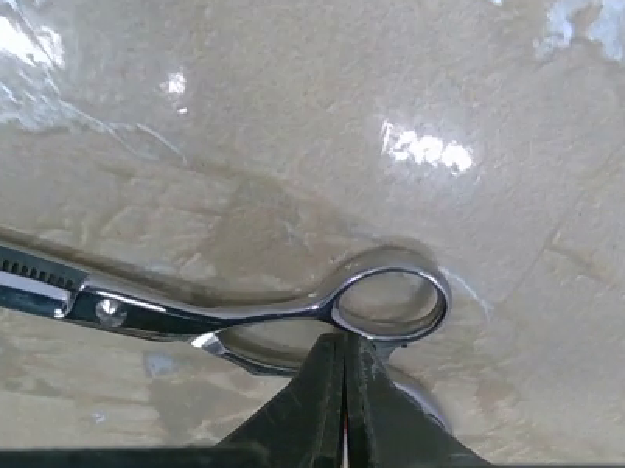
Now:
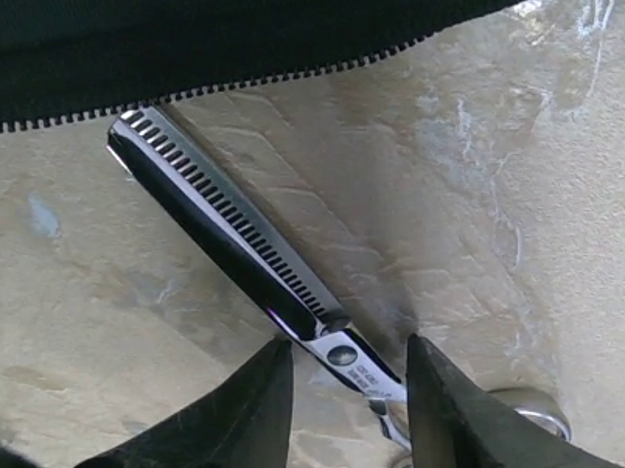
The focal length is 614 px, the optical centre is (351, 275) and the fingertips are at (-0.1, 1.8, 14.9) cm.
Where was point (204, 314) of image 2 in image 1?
[7, 366]
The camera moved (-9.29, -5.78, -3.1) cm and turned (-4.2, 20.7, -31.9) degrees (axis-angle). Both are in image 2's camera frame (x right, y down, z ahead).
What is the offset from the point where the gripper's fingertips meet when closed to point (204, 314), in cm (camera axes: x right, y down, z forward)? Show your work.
Same point in image 1: (7, 366)
Lens distortion: small
Without the rotation = (7, 366) rotated by (4.2, -20.7, 31.9) degrees = (-350, 5)
Disparity in x = -350 − 204 = -554 px
Pixels from centre = -350 − 351 = -701 px
Depth = (focal length × move right − pixels from centre × move ahead) / disparity = (614 × (-9.29) − (-701) × (-3.1)) / (-554) = (-5704.06 − 2173.1) / (-554) = -7877.16 / (-554) = 14.2 cm
Right of the camera = (x − centre x) × depth / focal length = (204 − 351) × 14.2 / 614 = -3.4 cm
Down from the camera = (y − centre y) × depth / focal length = (314 − 275) × 14.2 / 614 = 0.9 cm
From the fingertips = (right, down, depth) − fingertips = (-3.4, 0.9, 14.2) − (-0.1, 1.8, 14.9) = (-3.3, -0.9, -0.7) cm
Between the fingers? maybe
